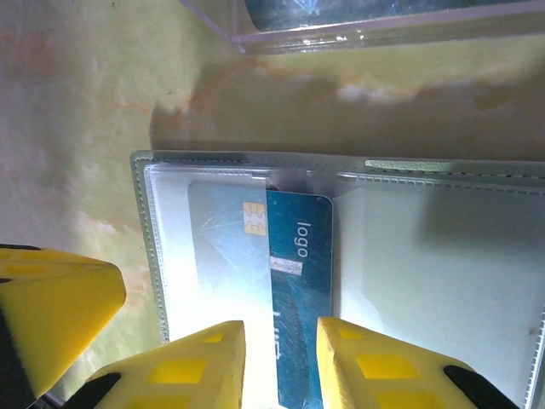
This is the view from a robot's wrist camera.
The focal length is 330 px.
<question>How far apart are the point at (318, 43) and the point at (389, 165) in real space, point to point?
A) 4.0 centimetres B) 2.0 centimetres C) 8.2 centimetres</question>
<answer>A) 4.0 centimetres</answer>
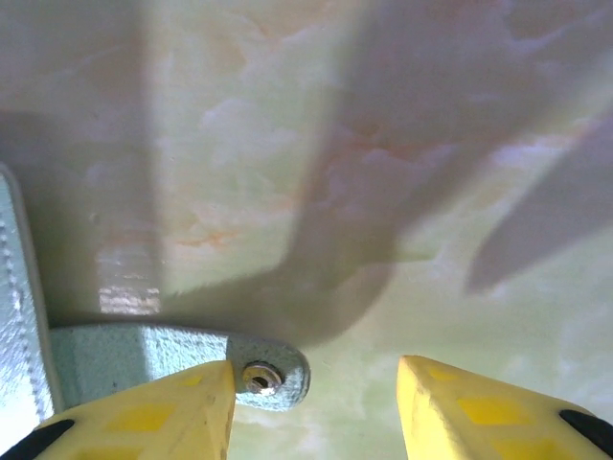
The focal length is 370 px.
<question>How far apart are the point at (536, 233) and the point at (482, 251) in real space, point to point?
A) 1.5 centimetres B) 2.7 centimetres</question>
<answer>A) 1.5 centimetres</answer>
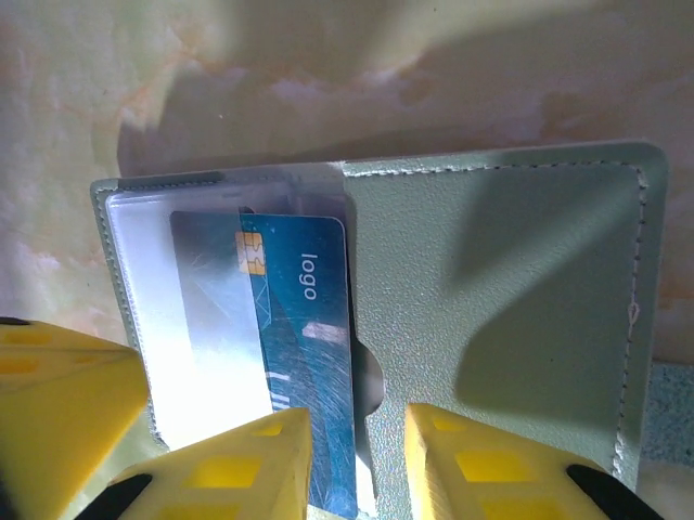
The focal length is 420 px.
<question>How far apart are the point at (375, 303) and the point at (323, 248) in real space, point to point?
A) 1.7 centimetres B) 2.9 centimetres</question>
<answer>A) 1.7 centimetres</answer>
